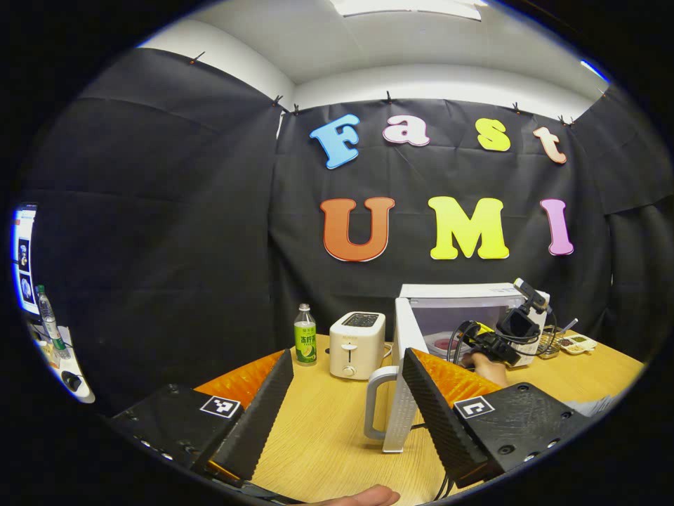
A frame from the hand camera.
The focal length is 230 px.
The depth of point (189, 172) is 25.2in.
For point (215, 289) versus point (235, 400), closer to the camera is point (235, 400).
Between point (472, 356) and point (189, 172), the distance is 39.8in.
